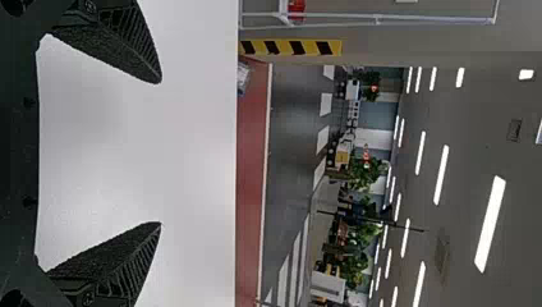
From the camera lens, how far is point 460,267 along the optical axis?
4.265 metres

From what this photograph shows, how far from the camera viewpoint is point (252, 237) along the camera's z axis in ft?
9.919

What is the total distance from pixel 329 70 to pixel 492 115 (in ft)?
12.047

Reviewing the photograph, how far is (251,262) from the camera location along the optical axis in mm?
3096

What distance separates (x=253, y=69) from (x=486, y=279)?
3.827m

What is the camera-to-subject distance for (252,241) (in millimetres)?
3039

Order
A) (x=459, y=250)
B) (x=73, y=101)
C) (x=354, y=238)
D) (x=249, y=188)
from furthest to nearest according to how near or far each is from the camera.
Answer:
(x=354, y=238) > (x=459, y=250) > (x=249, y=188) > (x=73, y=101)

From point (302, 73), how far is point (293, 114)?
0.711m

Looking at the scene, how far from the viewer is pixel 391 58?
1976 mm

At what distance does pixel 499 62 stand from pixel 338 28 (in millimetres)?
1119

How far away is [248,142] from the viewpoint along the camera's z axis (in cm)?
259.9

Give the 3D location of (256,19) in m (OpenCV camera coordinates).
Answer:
(-0.107, -0.951, 1.979)

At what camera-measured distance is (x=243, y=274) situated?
2916 millimetres

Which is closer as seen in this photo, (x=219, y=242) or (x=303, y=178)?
(x=219, y=242)

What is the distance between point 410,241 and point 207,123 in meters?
8.739

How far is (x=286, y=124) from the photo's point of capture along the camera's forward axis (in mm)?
3810

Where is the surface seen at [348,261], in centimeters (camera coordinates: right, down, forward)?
(277.1, 392.4, 990.7)

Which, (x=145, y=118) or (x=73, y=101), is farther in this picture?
(x=145, y=118)

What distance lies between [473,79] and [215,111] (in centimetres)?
582.0

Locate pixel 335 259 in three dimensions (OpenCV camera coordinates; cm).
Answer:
(226.8, 375.8, 972.5)

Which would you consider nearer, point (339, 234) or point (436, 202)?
point (436, 202)

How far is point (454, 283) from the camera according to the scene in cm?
439.4

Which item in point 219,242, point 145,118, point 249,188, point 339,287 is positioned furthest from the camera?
point 339,287
